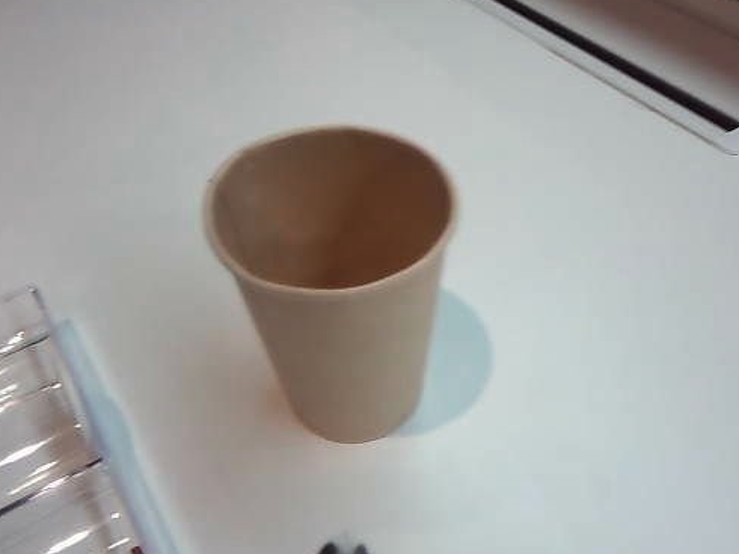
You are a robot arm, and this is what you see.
Can you see whether the point at x=489, y=298 or the point at x=463, y=95 is farther from the camera? Answer: The point at x=463, y=95.
distance camera the point at x=125, y=551
A rough figure will do. Answer: 0.23 m.
What is the direct line distance between the point at x=340, y=477 and the point at x=314, y=53? A rough figure will do. Answer: 0.30 m.
camera to the point at x=340, y=477 distance pls
A rough figure will do. Answer: 0.24 m.
depth of the point at x=394, y=455
A rough figure will do. Answer: 0.24 m.
